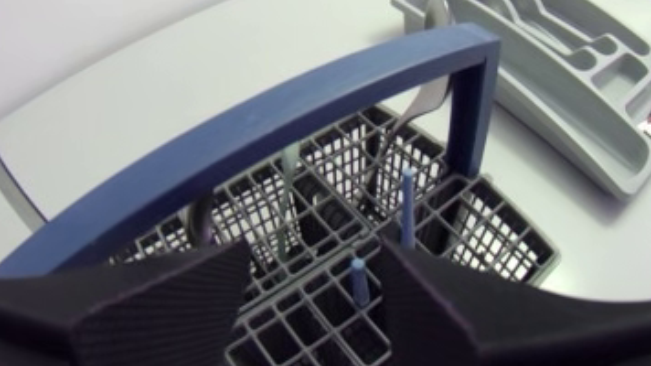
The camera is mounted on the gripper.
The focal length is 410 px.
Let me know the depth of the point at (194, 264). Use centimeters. about 8 cm
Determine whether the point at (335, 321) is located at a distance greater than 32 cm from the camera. nope
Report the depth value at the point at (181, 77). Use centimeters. about 48 cm
